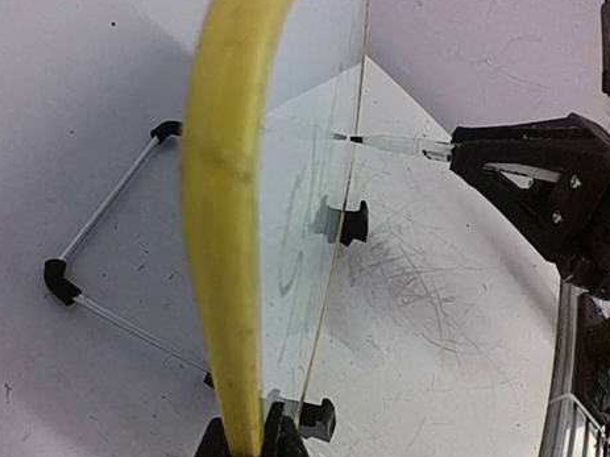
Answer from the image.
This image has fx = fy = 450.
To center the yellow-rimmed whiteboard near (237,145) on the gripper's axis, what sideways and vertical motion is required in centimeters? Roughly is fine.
left: 0, up: 7
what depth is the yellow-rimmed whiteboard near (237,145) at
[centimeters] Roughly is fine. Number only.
4
